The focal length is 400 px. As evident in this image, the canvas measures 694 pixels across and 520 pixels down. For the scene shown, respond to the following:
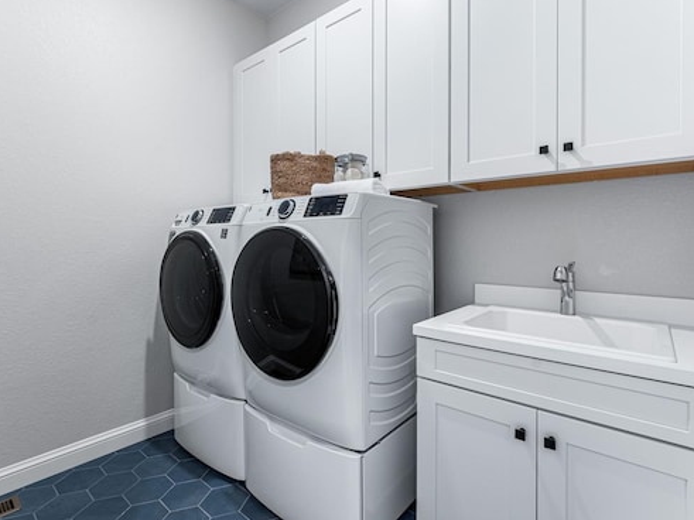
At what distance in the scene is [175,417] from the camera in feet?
7.29

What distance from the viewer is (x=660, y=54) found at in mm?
1170

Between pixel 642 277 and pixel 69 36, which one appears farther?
pixel 69 36

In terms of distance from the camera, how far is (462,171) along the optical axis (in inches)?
63.0

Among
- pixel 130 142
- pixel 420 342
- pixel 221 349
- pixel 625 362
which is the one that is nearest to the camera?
pixel 625 362

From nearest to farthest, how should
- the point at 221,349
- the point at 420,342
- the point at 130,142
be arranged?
the point at 420,342
the point at 221,349
the point at 130,142

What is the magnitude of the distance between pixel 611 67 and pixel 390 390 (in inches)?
53.4

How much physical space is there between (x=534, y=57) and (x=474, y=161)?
0.41m

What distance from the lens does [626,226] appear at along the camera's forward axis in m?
1.54

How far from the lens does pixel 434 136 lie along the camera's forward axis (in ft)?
5.49

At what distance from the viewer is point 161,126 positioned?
7.76 ft

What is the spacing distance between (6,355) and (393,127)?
6.81ft

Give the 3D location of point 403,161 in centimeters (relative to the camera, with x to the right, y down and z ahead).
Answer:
(26, -45, 179)

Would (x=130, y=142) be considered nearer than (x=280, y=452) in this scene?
No

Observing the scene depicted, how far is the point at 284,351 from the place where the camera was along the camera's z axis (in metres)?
1.57

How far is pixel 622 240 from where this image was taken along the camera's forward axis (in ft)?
5.08

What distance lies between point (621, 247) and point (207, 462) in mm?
2101

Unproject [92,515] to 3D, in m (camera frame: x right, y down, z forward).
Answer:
(-1.07, 1.07, 1.72)

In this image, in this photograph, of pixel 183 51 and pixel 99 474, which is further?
pixel 183 51

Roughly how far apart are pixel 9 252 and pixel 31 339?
1.41ft

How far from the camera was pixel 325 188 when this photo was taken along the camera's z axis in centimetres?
171

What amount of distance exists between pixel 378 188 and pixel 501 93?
1.95ft

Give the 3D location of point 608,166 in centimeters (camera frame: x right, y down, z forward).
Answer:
(84, -30, 128)
